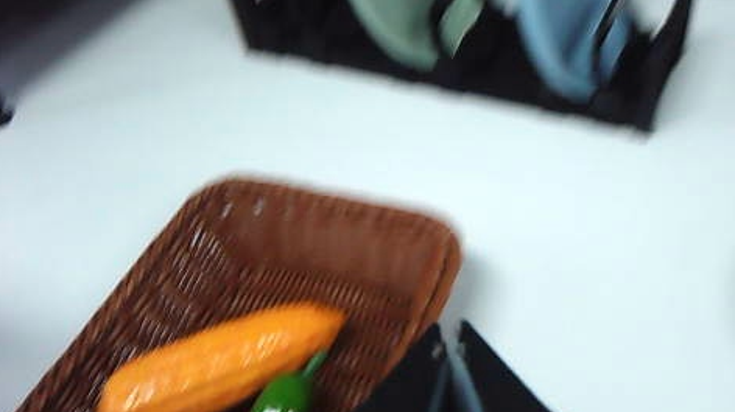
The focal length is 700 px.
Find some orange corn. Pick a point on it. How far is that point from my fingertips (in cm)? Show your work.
Where the fingertips would meet: pixel (455, 374), depth ≈ 12.3 cm
Orange corn: pixel (162, 394), depth ≈ 38.1 cm
Forward = object depth − fingertip depth = 38.1 − 12.3 = 25.8 cm
Right of the fingertips ≈ -15.6 cm
Down from the fingertips ≈ 7.2 cm
Total distance = √(forward² + right² + down²) = √(25.8² + (-15.6)² + 7.2²) = 31.0 cm
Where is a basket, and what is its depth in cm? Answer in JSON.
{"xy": [245, 247], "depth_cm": 48.7}
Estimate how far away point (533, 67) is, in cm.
62.0
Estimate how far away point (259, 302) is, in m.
0.477
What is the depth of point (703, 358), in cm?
43.5
